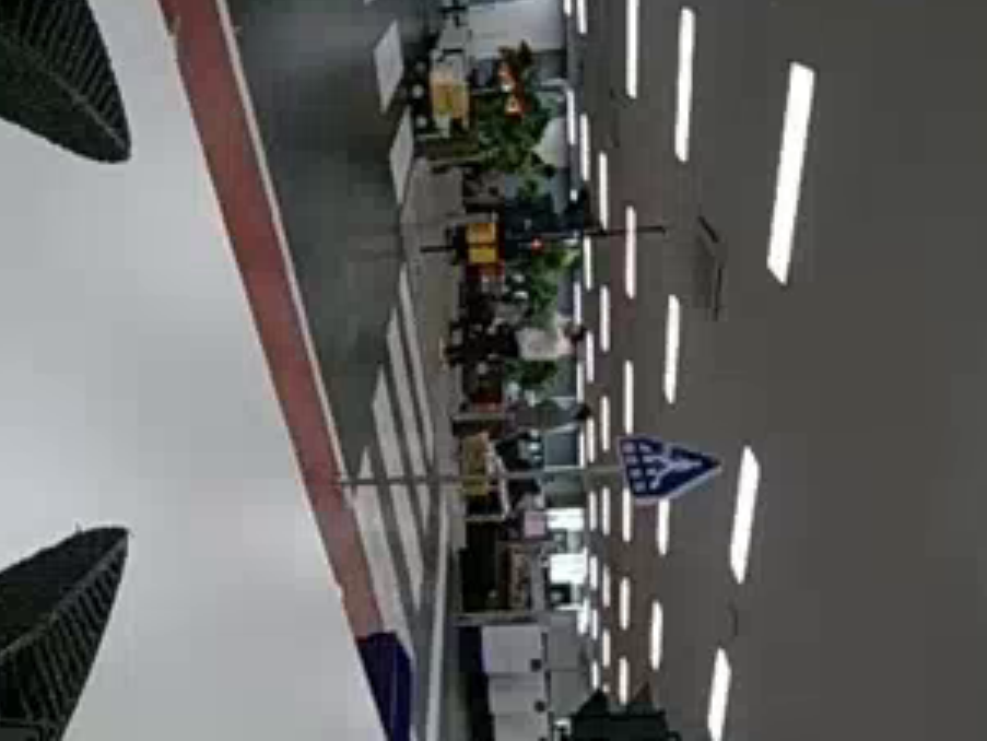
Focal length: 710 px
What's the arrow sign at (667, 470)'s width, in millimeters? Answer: 407 mm.
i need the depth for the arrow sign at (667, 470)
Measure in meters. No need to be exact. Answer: 3.59 m.
